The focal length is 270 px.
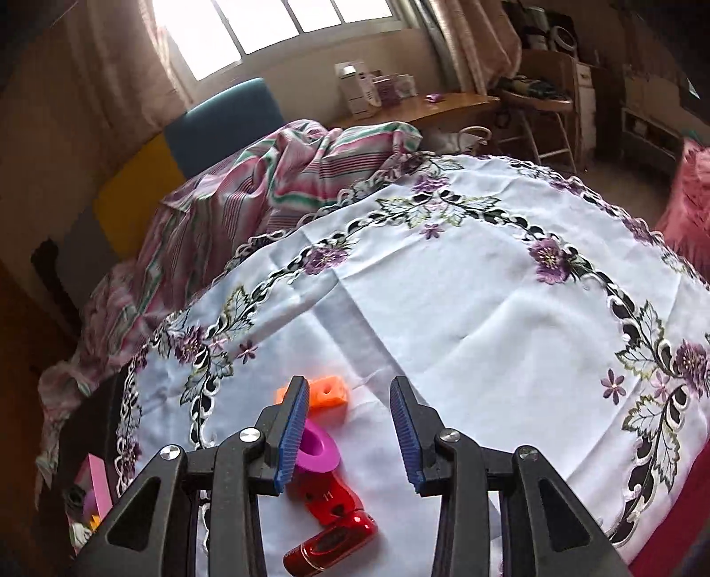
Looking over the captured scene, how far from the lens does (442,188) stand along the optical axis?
36.9 cm

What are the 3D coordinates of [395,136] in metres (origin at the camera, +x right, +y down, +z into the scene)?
(0.084, -0.316, 0.417)

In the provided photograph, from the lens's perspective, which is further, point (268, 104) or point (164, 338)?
point (268, 104)

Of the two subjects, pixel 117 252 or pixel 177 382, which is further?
pixel 117 252

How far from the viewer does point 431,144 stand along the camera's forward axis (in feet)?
2.404

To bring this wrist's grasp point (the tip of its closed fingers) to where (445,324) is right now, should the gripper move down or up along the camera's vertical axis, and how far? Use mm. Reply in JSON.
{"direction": "up", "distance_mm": 24}

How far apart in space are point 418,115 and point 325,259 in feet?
2.171

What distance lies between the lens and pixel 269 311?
32.4cm

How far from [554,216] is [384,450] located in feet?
1.095

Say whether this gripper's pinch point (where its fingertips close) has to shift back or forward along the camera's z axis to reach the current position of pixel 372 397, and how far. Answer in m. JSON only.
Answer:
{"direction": "forward", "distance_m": 0.086}

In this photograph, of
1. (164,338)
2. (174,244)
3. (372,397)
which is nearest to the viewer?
(372,397)

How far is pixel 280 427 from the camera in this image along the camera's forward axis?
3.26 inches

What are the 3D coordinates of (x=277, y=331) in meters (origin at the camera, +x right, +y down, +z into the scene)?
(-0.081, 0.024, 0.301)

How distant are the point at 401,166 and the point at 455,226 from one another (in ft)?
0.662

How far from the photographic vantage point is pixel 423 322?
24.2 centimetres

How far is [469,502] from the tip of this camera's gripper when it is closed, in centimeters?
8.6

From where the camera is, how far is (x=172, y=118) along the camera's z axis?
60.4 cm

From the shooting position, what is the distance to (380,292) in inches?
11.14

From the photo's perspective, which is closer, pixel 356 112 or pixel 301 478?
pixel 301 478

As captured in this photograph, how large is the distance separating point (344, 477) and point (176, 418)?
22.7 centimetres

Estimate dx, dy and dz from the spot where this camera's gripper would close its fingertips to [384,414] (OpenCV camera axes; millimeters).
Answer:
(27, 45, 73)

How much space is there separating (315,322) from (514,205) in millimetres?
300

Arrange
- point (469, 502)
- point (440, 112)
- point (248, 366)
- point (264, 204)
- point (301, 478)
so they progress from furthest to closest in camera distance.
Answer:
point (440, 112)
point (264, 204)
point (248, 366)
point (301, 478)
point (469, 502)

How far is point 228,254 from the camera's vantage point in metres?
0.485

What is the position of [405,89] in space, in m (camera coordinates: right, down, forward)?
(0.246, -0.960, 0.881)

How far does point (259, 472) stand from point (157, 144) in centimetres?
101.6

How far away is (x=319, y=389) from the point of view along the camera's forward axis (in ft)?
0.708
